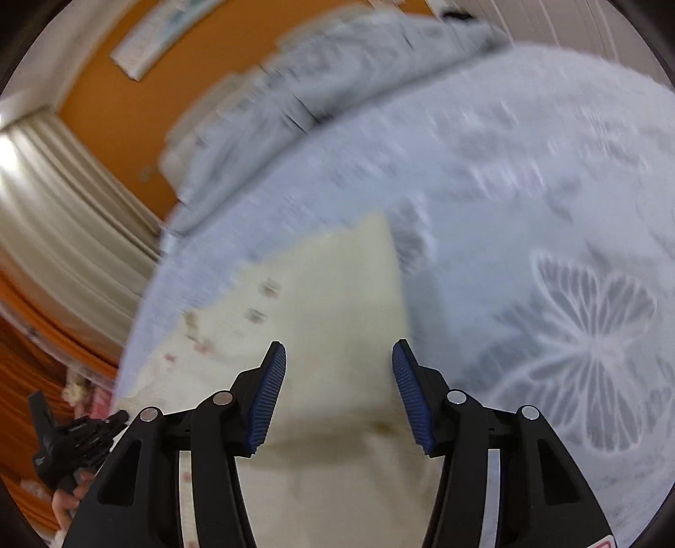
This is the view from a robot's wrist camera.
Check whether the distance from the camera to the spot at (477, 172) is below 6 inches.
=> no
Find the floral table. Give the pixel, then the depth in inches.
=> The camera can't see the floral table from here.
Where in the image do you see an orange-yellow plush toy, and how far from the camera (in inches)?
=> I don't see any orange-yellow plush toy in this image.
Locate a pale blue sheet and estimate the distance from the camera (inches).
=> (549, 211), 6.5 inches
